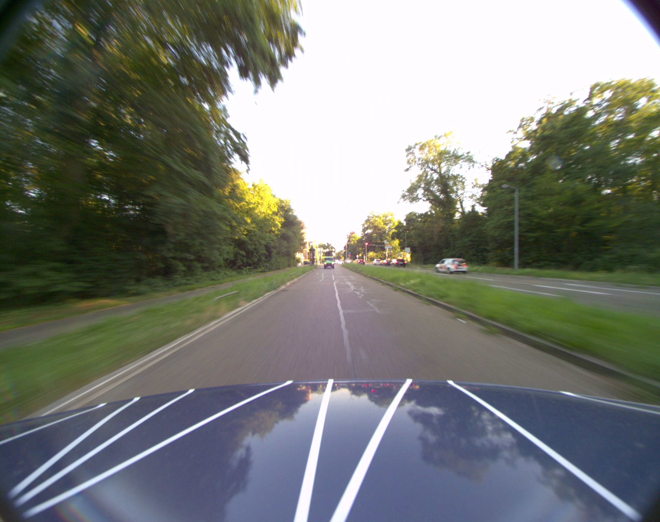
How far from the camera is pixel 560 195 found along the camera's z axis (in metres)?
17.7

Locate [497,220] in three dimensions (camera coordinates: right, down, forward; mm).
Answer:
(15273, -3948, 21255)

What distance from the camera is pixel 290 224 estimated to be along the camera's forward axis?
38.3 m

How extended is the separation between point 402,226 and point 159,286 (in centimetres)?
5473

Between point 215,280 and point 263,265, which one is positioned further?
point 263,265

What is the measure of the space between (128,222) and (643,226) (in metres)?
30.1

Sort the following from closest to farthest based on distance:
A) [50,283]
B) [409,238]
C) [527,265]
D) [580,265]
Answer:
[50,283], [580,265], [527,265], [409,238]

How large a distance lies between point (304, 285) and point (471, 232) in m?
26.7

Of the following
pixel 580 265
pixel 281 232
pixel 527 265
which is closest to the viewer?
pixel 580 265

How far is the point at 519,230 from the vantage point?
2006 centimetres

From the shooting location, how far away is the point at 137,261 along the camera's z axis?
10.8 m

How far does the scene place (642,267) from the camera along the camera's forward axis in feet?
46.8

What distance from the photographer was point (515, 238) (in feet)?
74.5

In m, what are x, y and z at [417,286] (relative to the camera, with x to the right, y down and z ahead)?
(3.74, 1.01, 10.05)

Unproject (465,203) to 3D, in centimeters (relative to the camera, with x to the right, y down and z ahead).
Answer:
(2661, -1191, 4599)

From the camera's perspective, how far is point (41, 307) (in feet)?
25.5

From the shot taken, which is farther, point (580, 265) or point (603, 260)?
point (580, 265)

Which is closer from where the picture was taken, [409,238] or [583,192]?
[583,192]

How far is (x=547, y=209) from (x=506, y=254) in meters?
7.13

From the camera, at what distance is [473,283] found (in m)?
8.19

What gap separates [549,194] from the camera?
20.6 metres

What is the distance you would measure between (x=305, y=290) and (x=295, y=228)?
117 ft

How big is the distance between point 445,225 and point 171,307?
1698 inches
